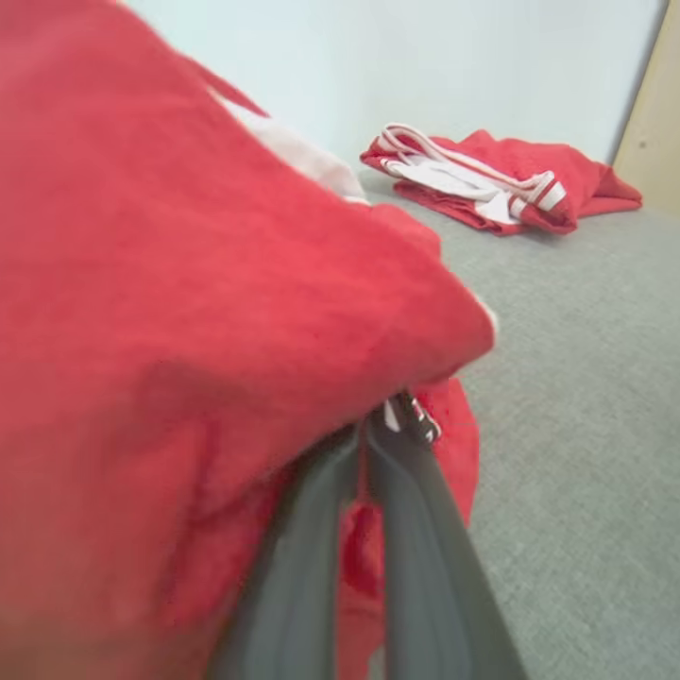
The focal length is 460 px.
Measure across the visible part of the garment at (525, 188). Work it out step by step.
True size: about 24.9 cm
Edges: (362, 160), (637, 208)
Apparent size = sqrt((637 - 362)^2 + (208 - 160)^2) = 279 px
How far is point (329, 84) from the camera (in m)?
0.534
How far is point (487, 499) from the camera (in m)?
0.155
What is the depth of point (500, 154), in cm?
36.1
